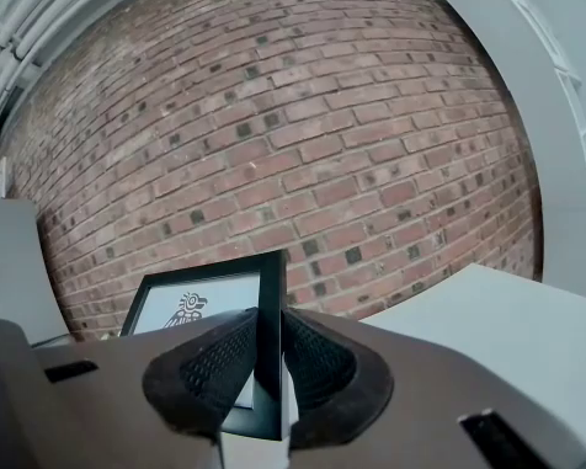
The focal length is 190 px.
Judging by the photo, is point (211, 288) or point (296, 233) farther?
point (296, 233)

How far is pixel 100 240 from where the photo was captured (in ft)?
1.455

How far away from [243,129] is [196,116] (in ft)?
0.491

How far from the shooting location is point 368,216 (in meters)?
0.475

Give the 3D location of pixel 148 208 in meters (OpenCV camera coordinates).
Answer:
(-0.417, -0.070, 0.443)

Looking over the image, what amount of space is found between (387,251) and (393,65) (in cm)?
58.1

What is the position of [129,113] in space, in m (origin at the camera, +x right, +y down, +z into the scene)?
(-0.525, -0.390, 0.399)

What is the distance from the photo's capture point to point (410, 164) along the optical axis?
1.525 ft

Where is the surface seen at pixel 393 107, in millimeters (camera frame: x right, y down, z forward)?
(301, -361, 444)

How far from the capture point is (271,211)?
0.463 meters

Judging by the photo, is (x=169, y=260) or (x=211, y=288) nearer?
(x=211, y=288)

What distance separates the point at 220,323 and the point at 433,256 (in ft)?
2.022

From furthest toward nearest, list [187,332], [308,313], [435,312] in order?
1. [435,312]
2. [308,313]
3. [187,332]

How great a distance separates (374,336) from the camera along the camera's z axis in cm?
7.9

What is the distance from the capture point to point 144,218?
0.445 meters

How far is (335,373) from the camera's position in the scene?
7.0 centimetres

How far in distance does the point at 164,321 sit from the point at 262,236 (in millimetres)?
357

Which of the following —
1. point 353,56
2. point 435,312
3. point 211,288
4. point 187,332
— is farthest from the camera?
point 353,56

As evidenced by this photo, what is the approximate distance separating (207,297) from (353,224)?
1.380 feet

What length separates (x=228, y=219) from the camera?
0.460 m

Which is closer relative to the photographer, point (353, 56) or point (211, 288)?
point (211, 288)

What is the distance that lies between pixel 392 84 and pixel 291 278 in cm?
64.7

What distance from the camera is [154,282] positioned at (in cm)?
13.6
